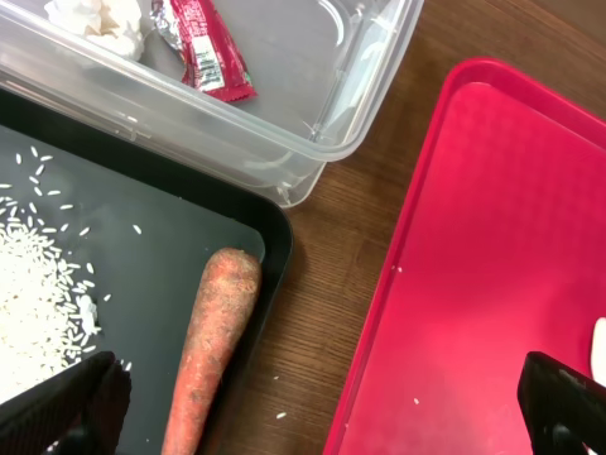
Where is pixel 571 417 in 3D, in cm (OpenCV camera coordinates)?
(5.0, 3.5, 7.3)

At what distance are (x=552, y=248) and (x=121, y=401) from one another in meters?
0.336

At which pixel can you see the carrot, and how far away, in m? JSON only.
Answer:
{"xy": [212, 341], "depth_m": 0.228}

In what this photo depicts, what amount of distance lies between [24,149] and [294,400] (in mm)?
226

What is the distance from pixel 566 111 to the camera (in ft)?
1.118

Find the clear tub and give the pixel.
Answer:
(336, 114)

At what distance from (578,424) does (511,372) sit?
0.845ft

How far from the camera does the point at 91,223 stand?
0.833 feet

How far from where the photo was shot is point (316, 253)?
28.2cm

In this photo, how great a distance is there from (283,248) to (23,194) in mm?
157

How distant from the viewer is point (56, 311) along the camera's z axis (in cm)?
24.0

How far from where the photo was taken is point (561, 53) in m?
0.369

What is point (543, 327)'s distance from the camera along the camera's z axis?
308 millimetres

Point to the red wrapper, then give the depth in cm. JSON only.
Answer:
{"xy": [203, 51], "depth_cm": 27.2}

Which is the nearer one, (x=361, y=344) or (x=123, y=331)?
(x=123, y=331)

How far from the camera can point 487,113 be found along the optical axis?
33.5 centimetres

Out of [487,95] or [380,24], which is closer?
[380,24]

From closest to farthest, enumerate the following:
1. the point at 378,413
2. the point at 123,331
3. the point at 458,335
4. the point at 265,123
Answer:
the point at 265,123
the point at 123,331
the point at 378,413
the point at 458,335

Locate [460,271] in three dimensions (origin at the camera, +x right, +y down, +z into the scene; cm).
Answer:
(11.8, 3.3, 30.1)

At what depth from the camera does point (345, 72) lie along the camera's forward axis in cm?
30.7
